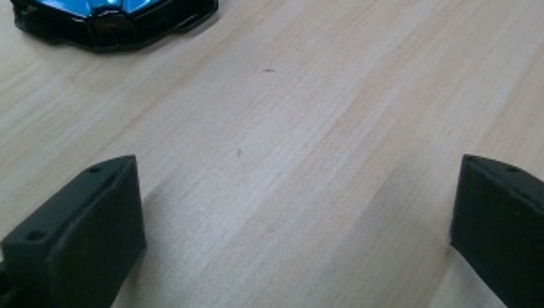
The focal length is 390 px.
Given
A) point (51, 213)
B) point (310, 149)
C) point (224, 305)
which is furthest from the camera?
point (310, 149)

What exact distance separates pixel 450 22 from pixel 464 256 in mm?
90

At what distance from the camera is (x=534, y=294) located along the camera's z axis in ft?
0.232

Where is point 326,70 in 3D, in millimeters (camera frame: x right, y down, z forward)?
(18, -28, 131)

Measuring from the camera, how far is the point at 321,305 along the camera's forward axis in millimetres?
97

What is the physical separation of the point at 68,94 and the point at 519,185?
0.400 feet

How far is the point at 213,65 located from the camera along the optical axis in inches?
5.06

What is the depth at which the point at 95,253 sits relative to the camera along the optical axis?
68mm

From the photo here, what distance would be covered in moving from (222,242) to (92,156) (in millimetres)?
46

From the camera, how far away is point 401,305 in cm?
9.9

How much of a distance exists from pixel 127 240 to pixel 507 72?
135 millimetres

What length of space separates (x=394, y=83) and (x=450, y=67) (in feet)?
0.074

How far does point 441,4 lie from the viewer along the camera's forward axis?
151 millimetres

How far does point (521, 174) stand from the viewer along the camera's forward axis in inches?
3.14

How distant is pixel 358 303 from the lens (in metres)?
0.098

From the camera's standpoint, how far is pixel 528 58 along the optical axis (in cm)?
14.2

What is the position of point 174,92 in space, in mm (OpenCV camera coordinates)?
(-31, -20, 123)

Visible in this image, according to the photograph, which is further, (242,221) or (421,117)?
(421,117)

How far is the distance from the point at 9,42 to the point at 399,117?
13.1 centimetres

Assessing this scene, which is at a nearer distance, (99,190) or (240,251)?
(99,190)

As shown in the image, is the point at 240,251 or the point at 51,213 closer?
the point at 51,213

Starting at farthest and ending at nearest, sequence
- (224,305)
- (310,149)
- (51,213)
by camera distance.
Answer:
(310,149) → (224,305) → (51,213)

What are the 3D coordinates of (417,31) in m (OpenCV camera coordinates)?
(0.053, -0.045, 0.143)
